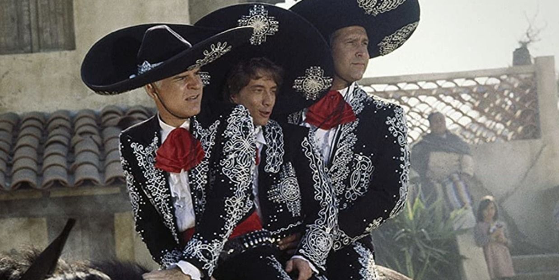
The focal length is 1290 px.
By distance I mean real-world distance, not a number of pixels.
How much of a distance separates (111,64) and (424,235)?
1012cm

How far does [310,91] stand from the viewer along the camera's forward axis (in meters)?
5.52

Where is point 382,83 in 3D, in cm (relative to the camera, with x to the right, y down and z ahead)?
(127, -69, 1596)

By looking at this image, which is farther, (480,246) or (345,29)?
(480,246)

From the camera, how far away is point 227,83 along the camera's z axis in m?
5.37

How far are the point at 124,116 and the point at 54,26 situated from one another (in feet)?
5.88

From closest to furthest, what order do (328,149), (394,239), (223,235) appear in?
(223,235), (328,149), (394,239)

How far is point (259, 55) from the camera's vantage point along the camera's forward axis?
17.8 feet

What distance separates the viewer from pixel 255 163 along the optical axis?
16.7 feet

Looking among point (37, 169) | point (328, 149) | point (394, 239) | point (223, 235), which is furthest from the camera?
point (394, 239)

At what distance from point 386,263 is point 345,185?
9.19 meters

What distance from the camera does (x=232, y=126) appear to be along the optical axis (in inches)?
195

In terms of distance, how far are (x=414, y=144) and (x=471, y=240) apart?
1.34m

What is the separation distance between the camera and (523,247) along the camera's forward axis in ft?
53.7

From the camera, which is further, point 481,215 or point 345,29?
point 481,215

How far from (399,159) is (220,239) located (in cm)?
115

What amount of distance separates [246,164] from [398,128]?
3.24 ft

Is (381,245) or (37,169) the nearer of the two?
(37,169)

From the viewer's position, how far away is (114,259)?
15.6 feet

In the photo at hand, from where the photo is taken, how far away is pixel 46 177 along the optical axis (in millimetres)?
11144

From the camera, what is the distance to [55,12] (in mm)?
13376

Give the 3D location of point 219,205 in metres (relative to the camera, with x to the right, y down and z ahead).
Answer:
(-0.22, 0.24, 4.78)

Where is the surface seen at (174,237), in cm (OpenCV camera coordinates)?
(-41, 38, 504)
